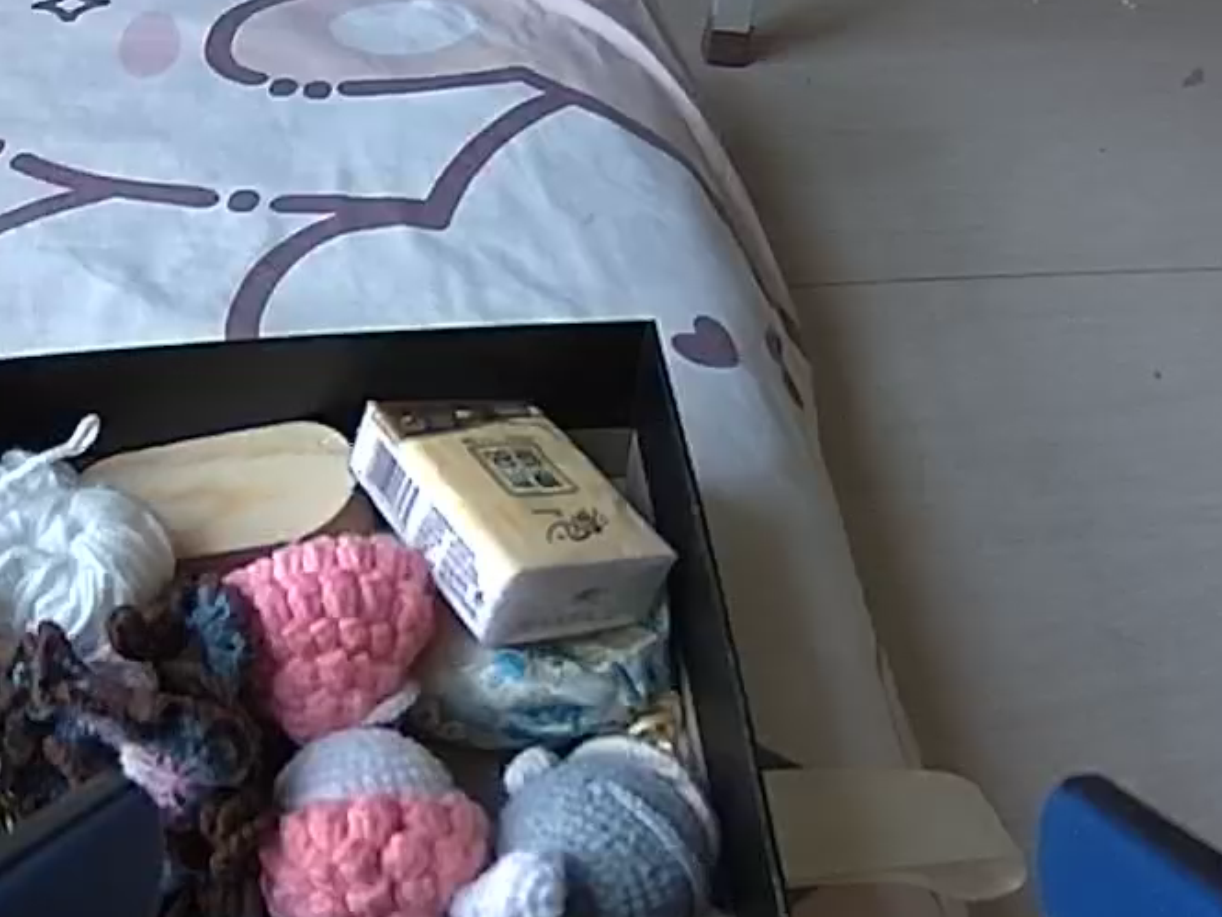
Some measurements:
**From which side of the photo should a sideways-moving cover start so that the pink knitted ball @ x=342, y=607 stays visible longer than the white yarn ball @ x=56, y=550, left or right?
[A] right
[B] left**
[B]

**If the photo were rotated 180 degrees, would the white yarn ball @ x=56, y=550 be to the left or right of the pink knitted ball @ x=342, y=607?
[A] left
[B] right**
[B]

